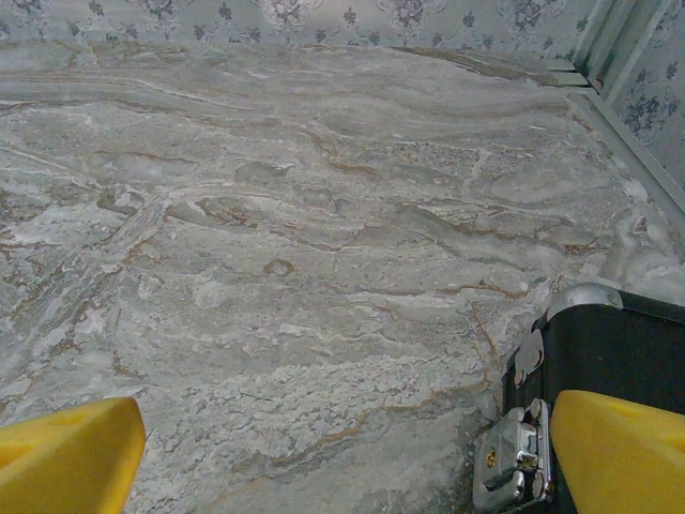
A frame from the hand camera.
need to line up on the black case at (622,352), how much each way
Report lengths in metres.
Right by 0.075 m, then up by 0.000 m
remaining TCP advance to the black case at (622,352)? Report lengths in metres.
Around 0.021 m
